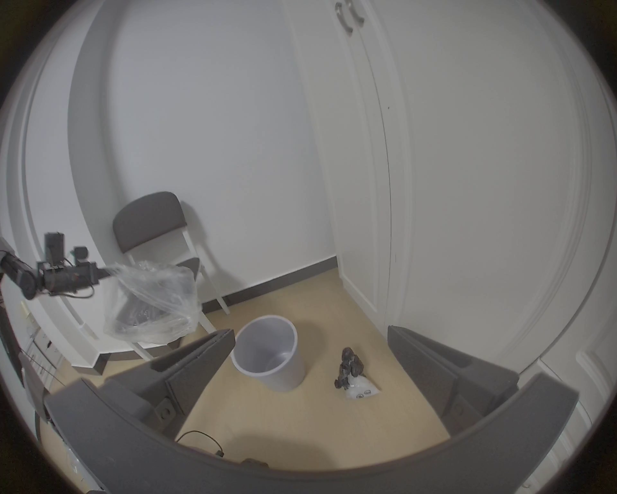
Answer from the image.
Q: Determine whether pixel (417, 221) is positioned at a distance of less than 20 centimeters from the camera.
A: No.
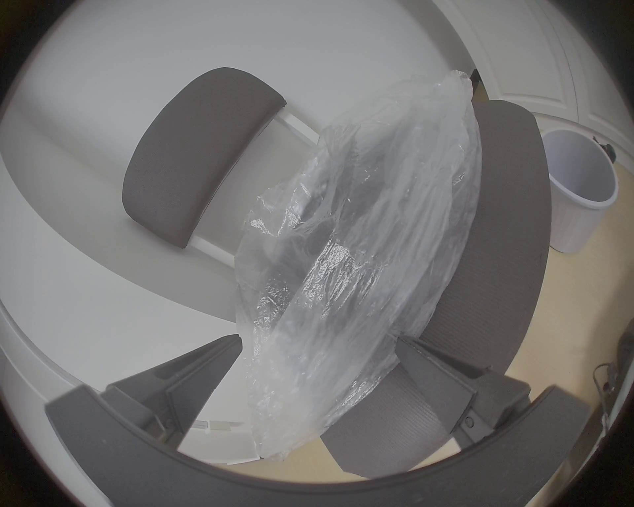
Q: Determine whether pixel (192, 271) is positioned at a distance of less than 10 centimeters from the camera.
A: No.
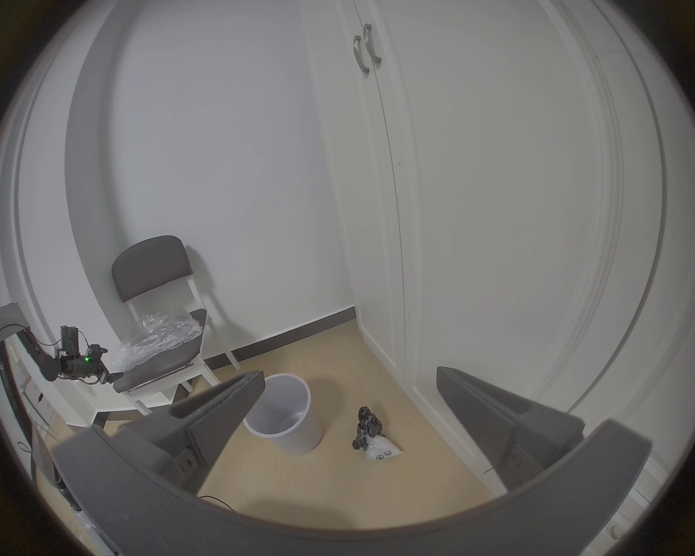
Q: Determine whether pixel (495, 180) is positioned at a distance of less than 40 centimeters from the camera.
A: Yes.
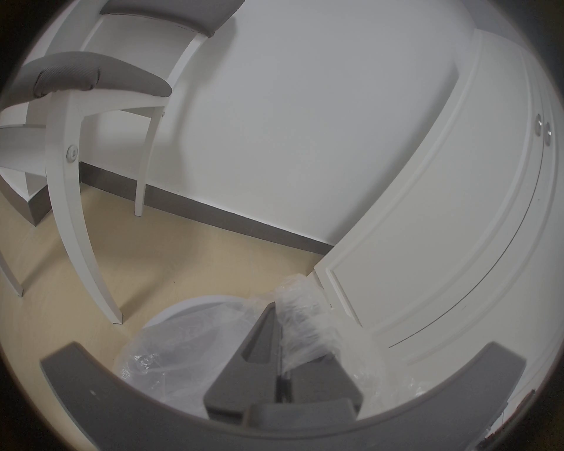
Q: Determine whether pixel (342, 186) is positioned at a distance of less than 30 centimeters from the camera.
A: No.
